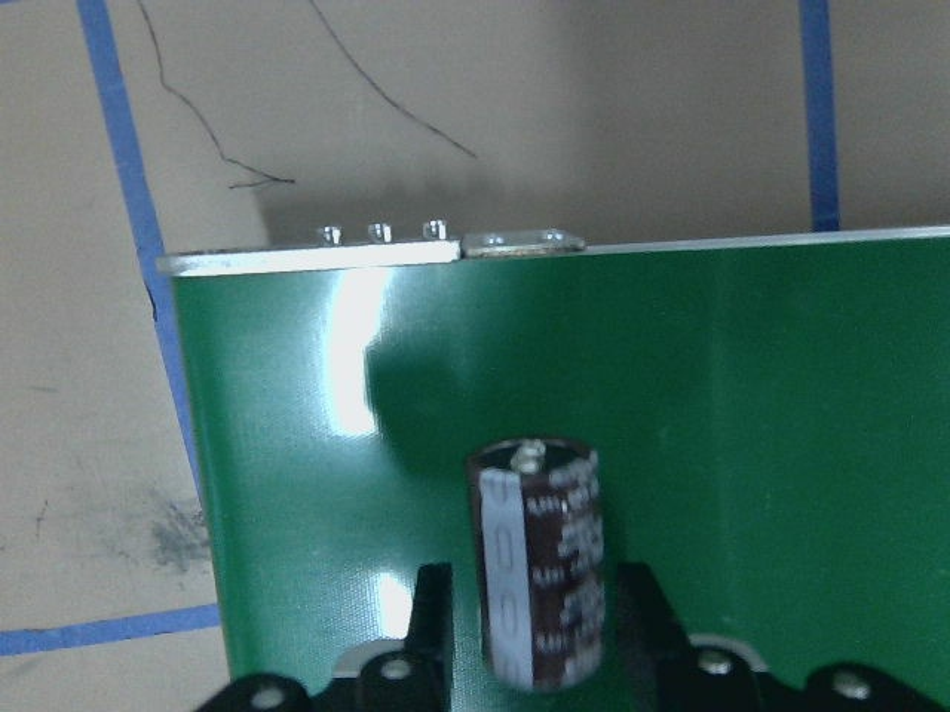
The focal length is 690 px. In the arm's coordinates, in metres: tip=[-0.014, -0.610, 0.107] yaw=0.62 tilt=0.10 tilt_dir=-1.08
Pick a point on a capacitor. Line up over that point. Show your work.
Capacitor: at (532, 485)
Spot straight below the gripper: (532, 604)
Error right in the image ~ -0.001 m
Error up in the image ~ 0.030 m
Image right, in the arm's axes = (cos(yaw), sin(yaw)) = (cos(0.62), sin(0.62)) = (0.814, 0.581)
Image up, in the arm's axes = (-sin(yaw), cos(yaw)) = (-0.581, 0.814)
Move = error right * image right + error up * image up = -0.001 * (0.814, 0.581) + 0.030 * (-0.581, 0.814) = (-0.018, 0.024) m
New position = tip + move = (-0.014, -0.610) + (-0.018, 0.024) = (-0.032, -0.586) m
Length of the move = sqrt((-0.018)**2 + 0.024**2) = 0.030 m
Lined up already (within 0.02 m)? 0.030 >= 0.02, so no
